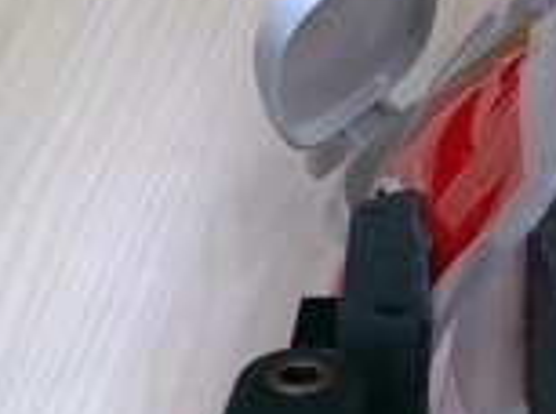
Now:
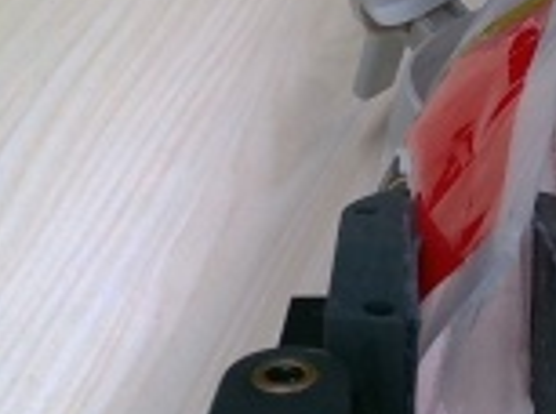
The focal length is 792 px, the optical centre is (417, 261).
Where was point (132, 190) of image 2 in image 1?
[109, 295]
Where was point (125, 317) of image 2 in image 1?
out of view
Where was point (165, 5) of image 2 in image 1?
[118, 97]
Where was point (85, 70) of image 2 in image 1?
[50, 178]
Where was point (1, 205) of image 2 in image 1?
out of view
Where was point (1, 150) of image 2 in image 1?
out of view
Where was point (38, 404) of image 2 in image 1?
out of view
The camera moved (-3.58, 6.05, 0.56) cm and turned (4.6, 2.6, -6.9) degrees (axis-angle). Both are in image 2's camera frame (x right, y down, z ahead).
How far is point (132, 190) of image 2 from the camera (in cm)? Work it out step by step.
In image 1: (109, 295)
Lens distortion: small
Corrected for the turn = (109, 295) rotated by (-4.6, -2.6, 6.9) degrees = (60, 320)
Parallax in y = 320 - 190 = 130 px
Pixels from centre = 320 - 261 = 59 px
Depth = (focal length * move down - pixels from centre * move ahead) / parallax = (792 * 6.05 - 59 * 0.56) / 130 = (4791.6 - 33.04) / 130 = 4758.56 / 130 = 36.6 cm
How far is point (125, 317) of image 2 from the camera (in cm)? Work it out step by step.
In image 1: out of view, so can't triangulate
Depth: about 34.1 cm
